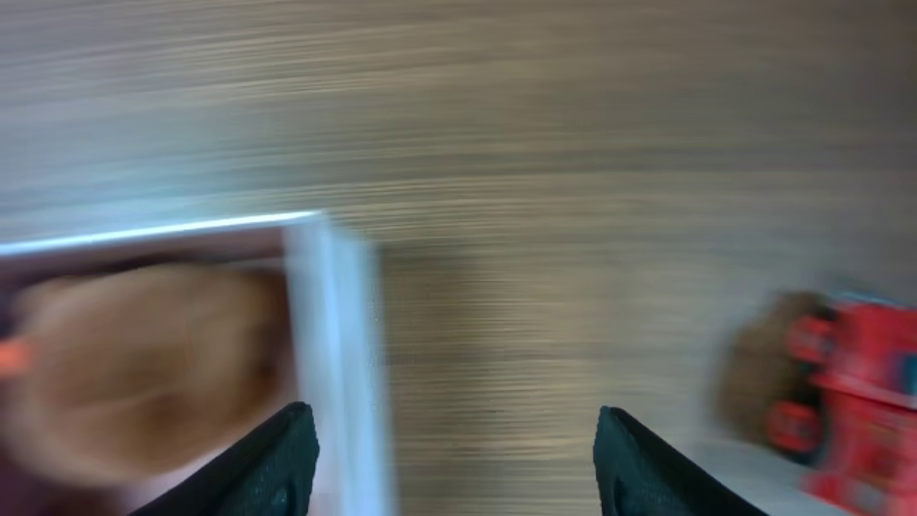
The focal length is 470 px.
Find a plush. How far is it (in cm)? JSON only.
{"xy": [141, 350], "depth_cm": 18.7}
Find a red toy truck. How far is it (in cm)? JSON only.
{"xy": [841, 424], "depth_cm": 20.7}
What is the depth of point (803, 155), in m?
0.255
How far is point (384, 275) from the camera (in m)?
0.258
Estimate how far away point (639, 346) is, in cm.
24.7
